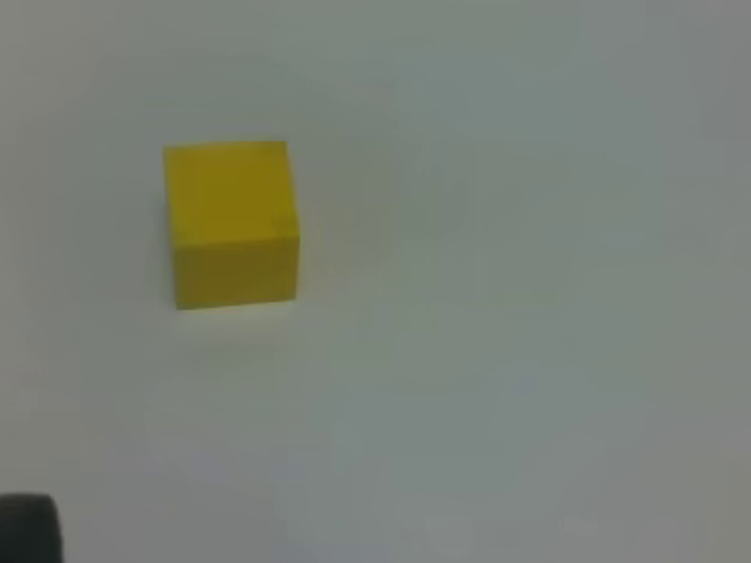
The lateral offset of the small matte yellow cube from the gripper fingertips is 56 mm left.
